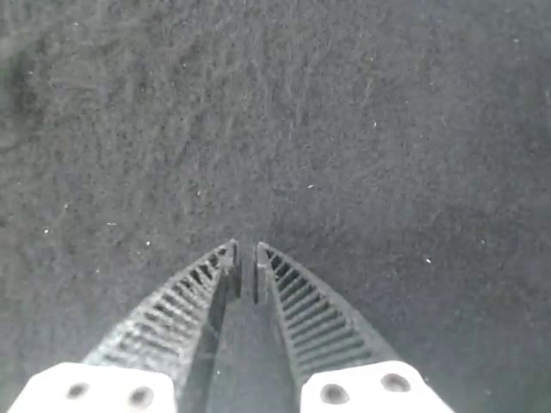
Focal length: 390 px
[request] Find out if the spot at (82,185) is farther than 5.7 centimetres from the camera
[reply] Yep
[request] How far does the spot at (201,218) lie from the point of view of this shot in centimetres? Just the number.
[reply] 13.5
[request] Camera-to-spot at (99,148) range in centimetres? Just the number.
[reply] 14.0
